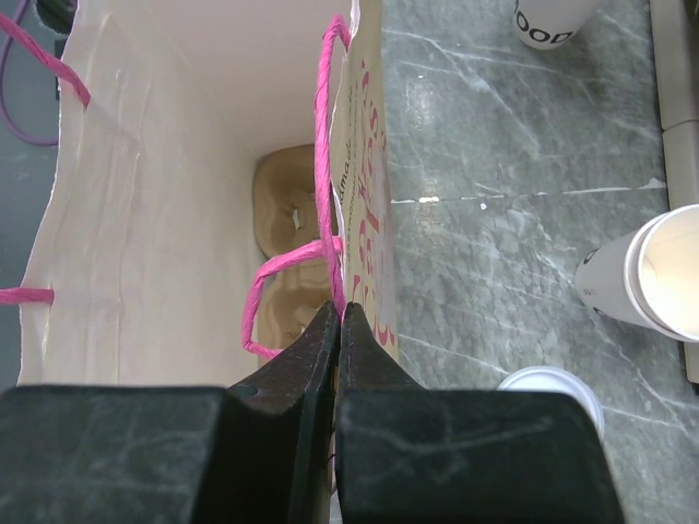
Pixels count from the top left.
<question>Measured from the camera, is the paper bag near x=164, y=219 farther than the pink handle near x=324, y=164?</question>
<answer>yes</answer>
